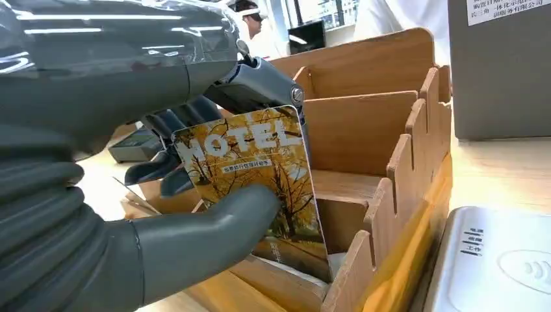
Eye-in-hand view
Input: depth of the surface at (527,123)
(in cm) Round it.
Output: I'd estimate 29 cm.
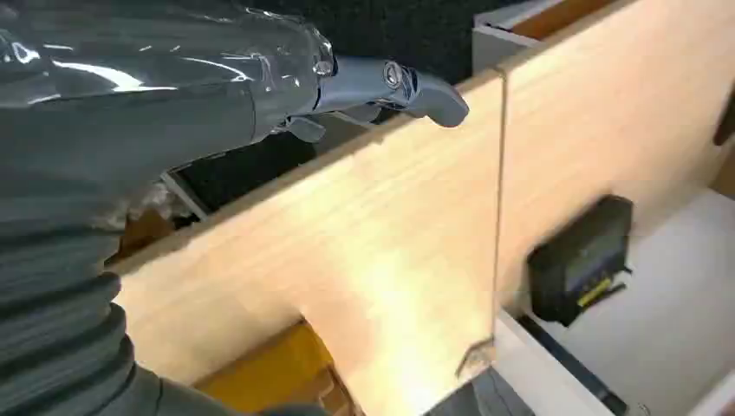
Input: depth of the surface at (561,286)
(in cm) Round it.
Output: I'd estimate 60 cm.
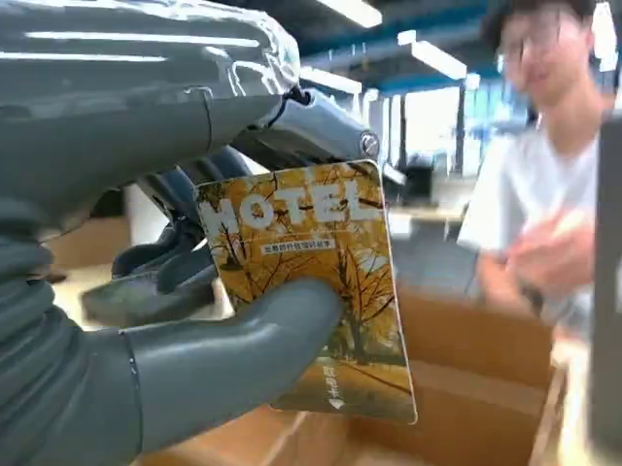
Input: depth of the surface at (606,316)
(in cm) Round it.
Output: I'd estimate 27 cm.
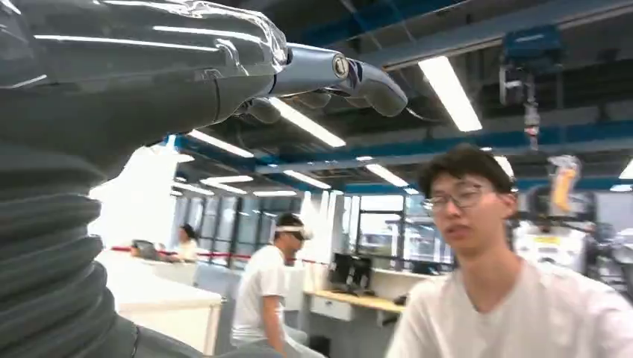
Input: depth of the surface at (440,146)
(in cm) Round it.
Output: I'd estimate 367 cm.
